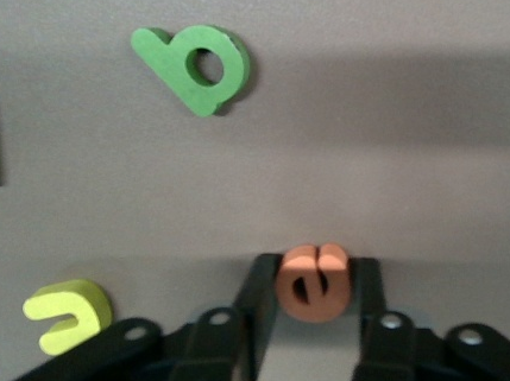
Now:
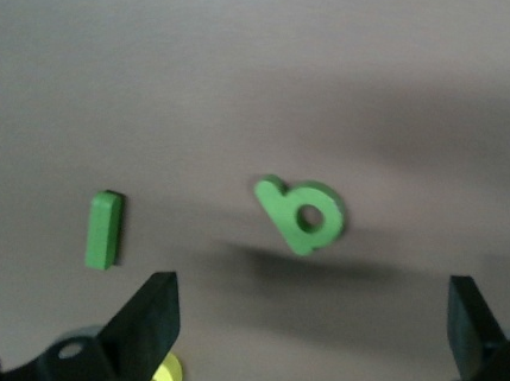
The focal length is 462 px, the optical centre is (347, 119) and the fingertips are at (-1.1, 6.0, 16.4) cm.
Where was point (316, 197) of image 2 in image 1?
[209, 38]
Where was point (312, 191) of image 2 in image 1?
[202, 31]
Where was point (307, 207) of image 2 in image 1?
[199, 52]
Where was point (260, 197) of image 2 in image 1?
[140, 51]
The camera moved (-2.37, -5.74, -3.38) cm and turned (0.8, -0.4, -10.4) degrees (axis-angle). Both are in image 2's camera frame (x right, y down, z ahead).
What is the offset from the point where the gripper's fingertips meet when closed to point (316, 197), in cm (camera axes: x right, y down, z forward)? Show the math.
Same point in image 1: (209, 38)
Lens distortion: small
Corrected for the turn = (209, 38) rotated by (-0.8, 0.4, 10.4) degrees = (229, 22)
Shift in y = 22 − 197 = -175 px
Pixels from centre = 22 − 119 = -97 px
Depth = (focal length × move down − pixels from centre × move ahead) ÷ shift = (462 × (-5.74) − (-97) × (-3.38)) ÷ (-175) = (-2651.88 − 327.86) ÷ (-175) = -2979.74 ÷ (-175) = 17.0 cm
Right of the camera = (x − centre x) × depth ÷ focal length = (316 − 347) × 17.0 ÷ 462 = -1.1 cm
Down from the camera = (y − centre y) × depth ÷ focal length = (197 − 119) × 17.0 ÷ 462 = 2.9 cm
From the fingertips = (right, down, depth) − fingertips = (-1.1, 2.9, 17.0) − (-1.1, 6.0, 16.4) = (0.0, -3.1, 0.6) cm
Between the fingers? no
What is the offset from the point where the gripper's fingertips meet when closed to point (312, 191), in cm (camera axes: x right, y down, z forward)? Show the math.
Same point in image 1: (202, 31)
Lens distortion: small
Corrected for the turn = (202, 31) rotated by (-0.8, 0.4, 10.4) degrees = (224, 14)
Shift in y = 14 − 191 = -177 px
Pixels from centre = 14 − 119 = -105 px
Depth = (focal length × move down − pixels from centre × move ahead) ÷ shift = (462 × (-5.74) − (-105) × (-3.38)) ÷ (-177) = (-2651.88 − 354.9) ÷ (-177) = -3006.78 ÷ (-177) = 17.0 cm
Right of the camera = (x − centre x) × depth ÷ focal length = (312 − 347) × 17.0 ÷ 462 = -1.3 cm
Down from the camera = (y − centre y) × depth ÷ focal length = (191 − 119) × 17.0 ÷ 462 = 2.6 cm
From the fingertips = (right, down, depth) − fingertips = (-1.3, 2.6, 17.0) − (-1.1, 6.0, 16.4) = (-0.2, -3.4, 0.6) cm
Between the fingers? no
